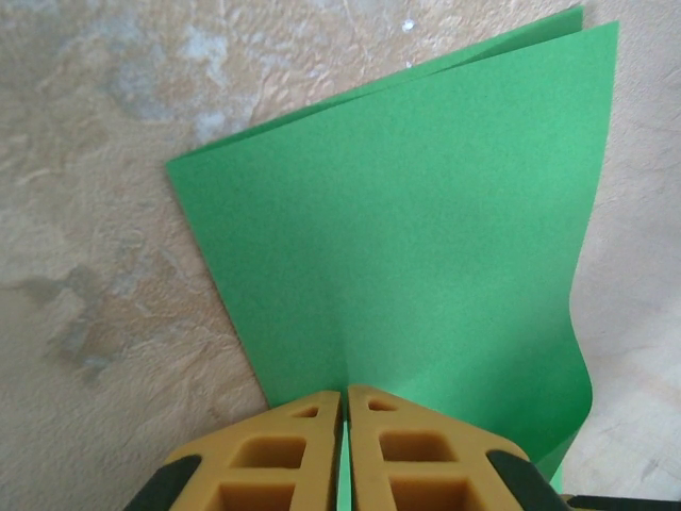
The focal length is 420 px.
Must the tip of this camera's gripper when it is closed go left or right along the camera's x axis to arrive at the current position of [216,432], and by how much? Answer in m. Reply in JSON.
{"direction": "left", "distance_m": 0.021}

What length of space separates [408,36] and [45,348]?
0.075 meters

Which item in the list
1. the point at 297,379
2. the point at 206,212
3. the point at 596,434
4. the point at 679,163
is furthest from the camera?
the point at 596,434

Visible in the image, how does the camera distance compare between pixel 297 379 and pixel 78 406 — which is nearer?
pixel 78 406

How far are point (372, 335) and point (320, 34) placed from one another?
59 millimetres

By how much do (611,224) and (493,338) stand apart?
0.188 ft

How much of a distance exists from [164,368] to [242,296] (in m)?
0.017

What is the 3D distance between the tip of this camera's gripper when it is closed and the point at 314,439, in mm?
26

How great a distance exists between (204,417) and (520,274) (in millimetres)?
87

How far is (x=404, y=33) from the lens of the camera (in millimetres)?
71

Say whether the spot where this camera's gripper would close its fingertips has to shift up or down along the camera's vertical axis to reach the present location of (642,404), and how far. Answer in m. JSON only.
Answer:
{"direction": "down", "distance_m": 0.043}

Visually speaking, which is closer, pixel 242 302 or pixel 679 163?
pixel 242 302

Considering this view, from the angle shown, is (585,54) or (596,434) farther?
(596,434)

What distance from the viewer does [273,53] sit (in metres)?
0.061

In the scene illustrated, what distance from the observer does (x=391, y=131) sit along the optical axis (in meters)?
0.075

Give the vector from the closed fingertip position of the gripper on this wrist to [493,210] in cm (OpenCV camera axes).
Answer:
(3.6, -4.4, 0.4)

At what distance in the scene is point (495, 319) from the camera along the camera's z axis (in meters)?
0.114

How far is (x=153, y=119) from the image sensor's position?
56mm

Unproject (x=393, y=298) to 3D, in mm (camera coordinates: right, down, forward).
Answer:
(12, 10, 90)

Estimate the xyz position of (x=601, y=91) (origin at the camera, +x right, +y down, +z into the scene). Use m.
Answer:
(0.068, -0.041, 0.105)

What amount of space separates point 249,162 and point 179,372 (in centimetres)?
3.7

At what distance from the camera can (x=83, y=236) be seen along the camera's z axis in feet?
0.184

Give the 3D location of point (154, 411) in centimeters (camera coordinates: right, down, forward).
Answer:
(-3.1, 2.7, 7.0)

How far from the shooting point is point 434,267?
9.4cm

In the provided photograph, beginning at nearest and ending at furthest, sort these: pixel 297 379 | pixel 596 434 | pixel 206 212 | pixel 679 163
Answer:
1. pixel 206 212
2. pixel 297 379
3. pixel 679 163
4. pixel 596 434

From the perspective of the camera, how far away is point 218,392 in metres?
0.075

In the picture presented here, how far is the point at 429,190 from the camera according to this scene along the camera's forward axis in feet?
0.278
